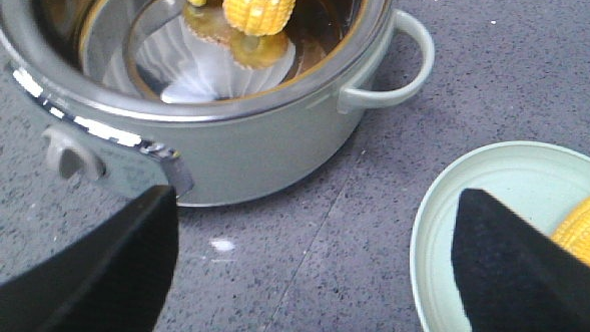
1. Lateral shift needed to align the end effector with the white plate?
6.6 inches right.
2. Can you tell how far the white plate is from the camera?
14.9 inches.
